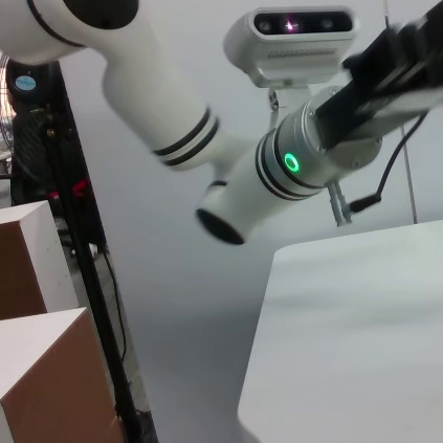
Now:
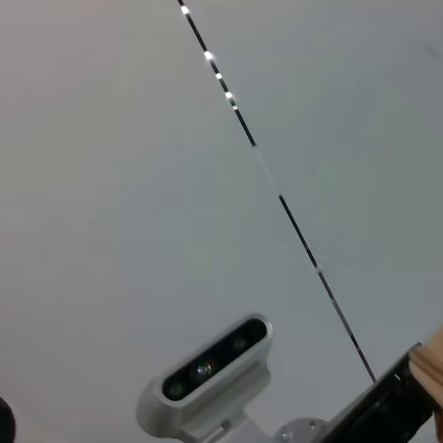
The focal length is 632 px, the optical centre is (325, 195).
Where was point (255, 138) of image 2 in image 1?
out of view
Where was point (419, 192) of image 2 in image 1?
out of view
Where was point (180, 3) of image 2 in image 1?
out of view
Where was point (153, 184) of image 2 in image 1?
out of view
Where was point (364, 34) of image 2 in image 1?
out of view
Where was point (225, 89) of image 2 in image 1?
out of view
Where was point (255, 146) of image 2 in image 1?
out of view
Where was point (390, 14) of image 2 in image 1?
out of view
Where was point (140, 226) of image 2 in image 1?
out of view
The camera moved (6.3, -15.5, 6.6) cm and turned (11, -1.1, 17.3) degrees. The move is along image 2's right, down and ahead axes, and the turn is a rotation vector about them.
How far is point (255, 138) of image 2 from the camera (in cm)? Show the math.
In image 1: out of view, so can't triangulate
Depth by eye ~ 74.0 cm
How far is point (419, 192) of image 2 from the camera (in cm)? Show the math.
In image 1: out of view, so can't triangulate
Depth by eye ~ 75.8 cm
